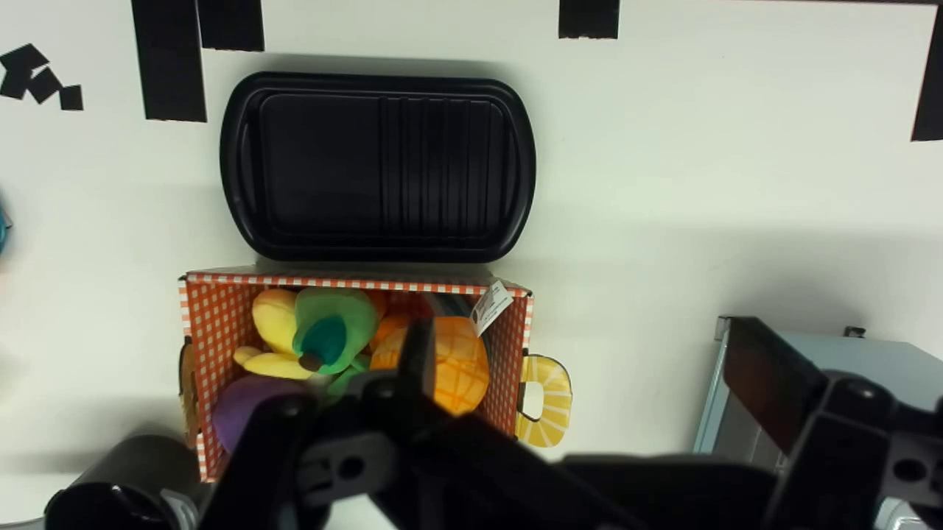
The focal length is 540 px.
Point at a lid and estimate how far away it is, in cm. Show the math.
Position in the image: (378, 166)
Opposite edges: (221, 165), (534, 169)
Apparent span = √((534 - 221)² + (169 - 165)²) = 313 px
Real span ≈ 25.8 cm
Depth = focal length · real span / apparent span = 540 · 25.8 / 313 = 44.5 cm
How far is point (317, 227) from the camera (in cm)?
48.1
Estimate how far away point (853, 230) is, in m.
0.507
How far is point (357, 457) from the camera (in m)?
0.114
